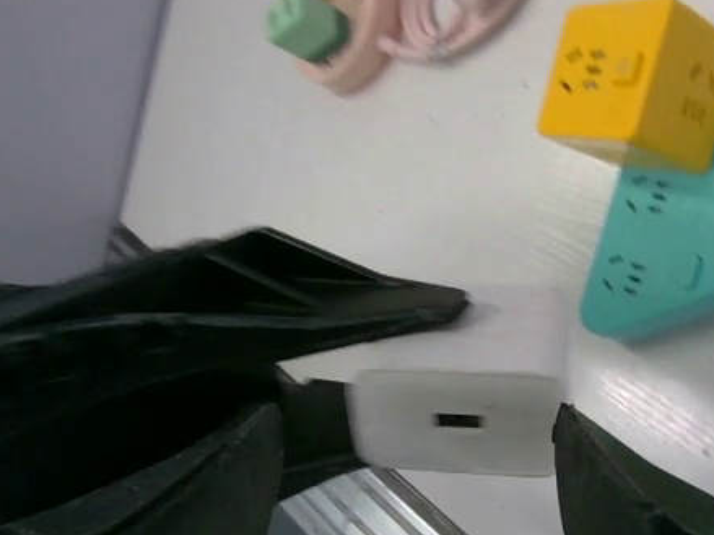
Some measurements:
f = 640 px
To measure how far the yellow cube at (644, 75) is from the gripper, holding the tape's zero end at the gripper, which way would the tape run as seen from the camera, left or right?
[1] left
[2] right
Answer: 2
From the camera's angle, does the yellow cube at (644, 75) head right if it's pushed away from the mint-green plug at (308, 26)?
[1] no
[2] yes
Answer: 2
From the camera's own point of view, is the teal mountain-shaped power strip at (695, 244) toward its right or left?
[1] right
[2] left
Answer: 1
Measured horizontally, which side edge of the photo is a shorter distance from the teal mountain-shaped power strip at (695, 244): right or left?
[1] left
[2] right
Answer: 2
